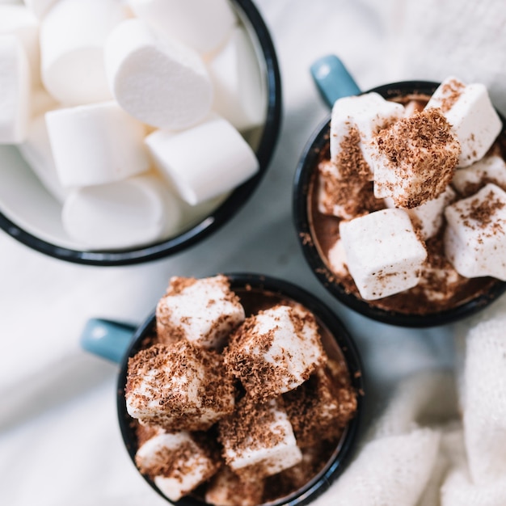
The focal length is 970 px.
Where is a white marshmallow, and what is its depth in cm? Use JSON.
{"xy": [121, 213], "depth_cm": 33.0}
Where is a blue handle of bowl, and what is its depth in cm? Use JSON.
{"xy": [107, 339], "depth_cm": 33.3}
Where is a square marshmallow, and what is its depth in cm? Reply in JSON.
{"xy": [179, 387], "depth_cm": 28.3}
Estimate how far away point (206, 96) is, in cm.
30.9
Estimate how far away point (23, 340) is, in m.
0.377
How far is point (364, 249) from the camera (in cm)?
28.2
